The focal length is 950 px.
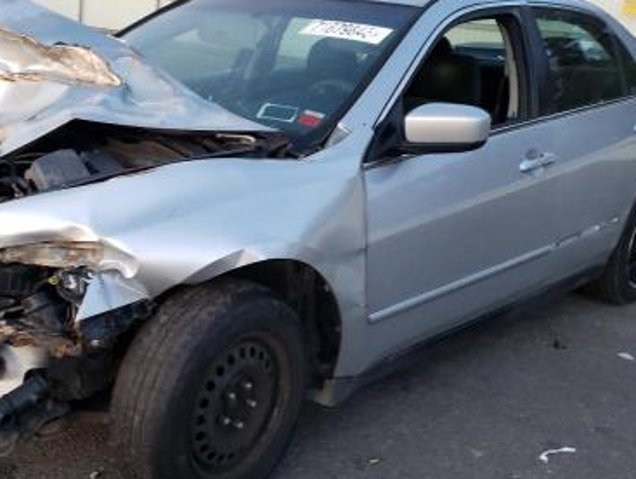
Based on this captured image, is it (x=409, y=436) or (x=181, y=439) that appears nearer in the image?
(x=181, y=439)

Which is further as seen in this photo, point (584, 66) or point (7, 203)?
point (584, 66)

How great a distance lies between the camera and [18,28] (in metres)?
3.42

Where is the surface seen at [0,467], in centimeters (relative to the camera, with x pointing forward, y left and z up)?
(307, 105, -75)

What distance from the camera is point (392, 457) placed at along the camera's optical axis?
3450mm

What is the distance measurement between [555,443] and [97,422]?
1814 millimetres

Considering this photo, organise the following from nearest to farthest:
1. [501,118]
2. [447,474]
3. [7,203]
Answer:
1. [7,203]
2. [447,474]
3. [501,118]

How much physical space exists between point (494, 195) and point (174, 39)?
1.52 meters

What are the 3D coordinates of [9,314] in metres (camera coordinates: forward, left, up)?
(2.53, 0.84, -0.21)

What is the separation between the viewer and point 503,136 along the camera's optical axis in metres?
3.85

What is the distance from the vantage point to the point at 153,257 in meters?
2.58

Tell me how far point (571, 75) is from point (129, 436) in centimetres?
274

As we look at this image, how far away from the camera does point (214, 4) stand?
13.9 feet

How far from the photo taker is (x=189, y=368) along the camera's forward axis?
103 inches

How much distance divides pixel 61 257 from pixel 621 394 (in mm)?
2655

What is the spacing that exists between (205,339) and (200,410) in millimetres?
257

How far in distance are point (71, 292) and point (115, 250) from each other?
6.5 inches

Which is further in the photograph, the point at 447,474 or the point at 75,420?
the point at 447,474

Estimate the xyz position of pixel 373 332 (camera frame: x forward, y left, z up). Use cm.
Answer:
(333, -19, -32)

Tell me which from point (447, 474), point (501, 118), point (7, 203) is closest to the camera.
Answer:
point (7, 203)

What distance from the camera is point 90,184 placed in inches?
104

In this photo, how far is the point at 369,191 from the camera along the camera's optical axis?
125 inches

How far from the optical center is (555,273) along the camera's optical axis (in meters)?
4.43
